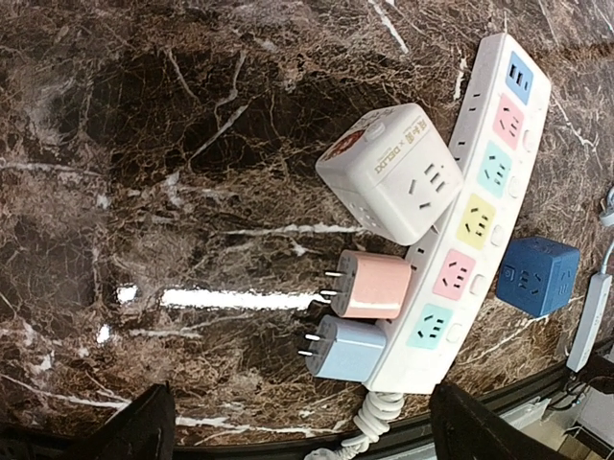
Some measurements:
Question: Along the gripper's pointing direction, how far is the fingertip plane from the plug located at (346, 347)?
Answer: 9.5 cm

Question: How deep is the cube located at (538, 270) relative to the fingertips, in the gripper's pointing direction?
Answer: 13.7 cm

Question: How much left-right adjustment before the fingers are lined up with the cube located at (538, 270)?
Answer: right by 20.5 cm

Question: The plug located at (346, 347), left or right of the fingertips, and how much?
Answer: right by 2.8 cm

